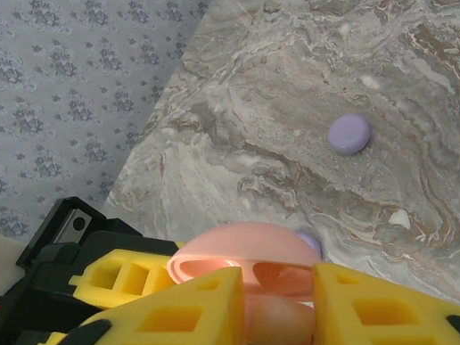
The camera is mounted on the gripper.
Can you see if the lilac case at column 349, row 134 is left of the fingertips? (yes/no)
No.
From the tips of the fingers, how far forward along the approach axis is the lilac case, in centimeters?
Projected onto the approach axis, the distance from the fingertips to the lilac case comes to 30.0 cm.
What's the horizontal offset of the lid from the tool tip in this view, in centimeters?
Centering the tool tip on the lid calls for a sideways translation of 1.0 cm to the left.
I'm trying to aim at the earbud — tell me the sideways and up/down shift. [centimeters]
Lining up the fingers on the earbud means moving them 0.0 cm to the left and 1.1 cm down.
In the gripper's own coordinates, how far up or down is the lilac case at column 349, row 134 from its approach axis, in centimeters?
The gripper's vertical error to the lilac case at column 349, row 134, expressed in its own frame, is 8.9 cm down.
